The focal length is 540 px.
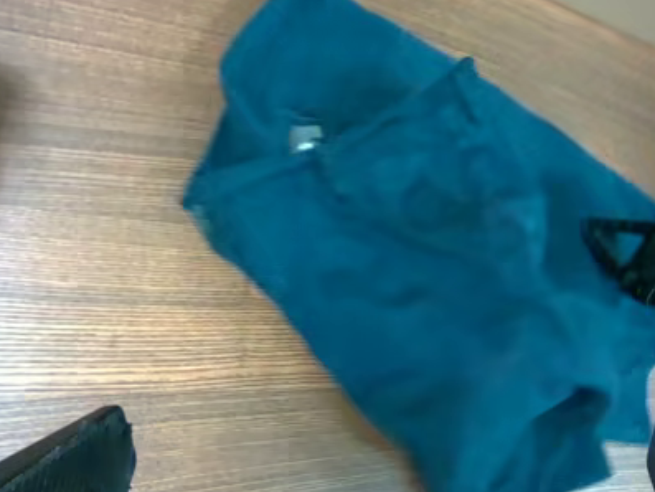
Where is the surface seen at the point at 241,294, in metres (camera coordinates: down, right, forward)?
(0.031, -0.054, 0.355)

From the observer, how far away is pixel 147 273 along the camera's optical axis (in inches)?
13.24

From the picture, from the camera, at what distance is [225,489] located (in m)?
0.330

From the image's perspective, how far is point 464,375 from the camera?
1.222 ft

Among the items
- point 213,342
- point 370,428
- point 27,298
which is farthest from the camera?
point 370,428

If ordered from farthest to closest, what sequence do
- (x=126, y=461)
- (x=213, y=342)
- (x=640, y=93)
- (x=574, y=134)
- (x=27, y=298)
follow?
(x=640, y=93) > (x=574, y=134) > (x=213, y=342) > (x=27, y=298) > (x=126, y=461)

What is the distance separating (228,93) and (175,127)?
42 millimetres

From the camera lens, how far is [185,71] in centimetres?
36.8

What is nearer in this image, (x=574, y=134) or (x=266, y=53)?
(x=266, y=53)

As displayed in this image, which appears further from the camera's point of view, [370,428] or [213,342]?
[370,428]

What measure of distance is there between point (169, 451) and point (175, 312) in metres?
0.080

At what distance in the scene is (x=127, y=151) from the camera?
1.132 feet

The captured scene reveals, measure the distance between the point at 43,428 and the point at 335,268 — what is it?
0.618 feet

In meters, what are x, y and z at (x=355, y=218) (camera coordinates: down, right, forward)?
(-0.019, 0.021, 0.381)

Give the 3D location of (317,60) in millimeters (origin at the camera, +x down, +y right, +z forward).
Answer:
(-135, -6, 393)

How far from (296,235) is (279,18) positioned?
15.6 centimetres

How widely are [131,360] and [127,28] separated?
0.208 meters

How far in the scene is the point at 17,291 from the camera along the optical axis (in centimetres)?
31.0

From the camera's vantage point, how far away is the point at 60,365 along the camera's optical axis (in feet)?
1.019

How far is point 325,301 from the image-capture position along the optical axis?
1.205ft

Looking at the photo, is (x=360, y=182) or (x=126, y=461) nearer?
(x=126, y=461)

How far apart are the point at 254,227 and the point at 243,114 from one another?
0.076 meters

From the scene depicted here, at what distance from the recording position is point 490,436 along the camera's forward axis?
36.4 cm
